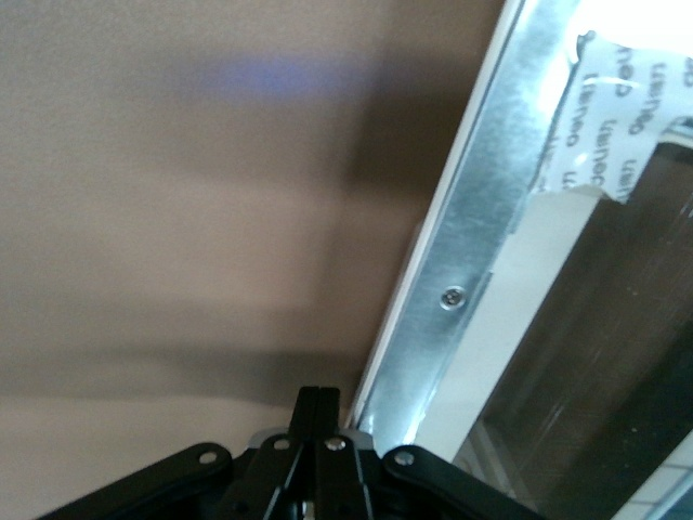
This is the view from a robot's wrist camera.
Relative to the camera, the surface at [85, 467] sits at a depth of 17.2 cm.
In camera coordinates, the surface at [381, 166] has a depth of 12.9 cm.
Along the camera's viewing axis, the surface at [370, 179] is 13.1 cm out.
Comparing the surface at [646, 353] and the surface at [119, 192], the more distant object is the surface at [646, 353].
The distance between the lens and the surface at [75, 477] is 17.3 cm.
distance from the surface at [370, 179] to the surface at [75, 477] is roughly 17.4 cm
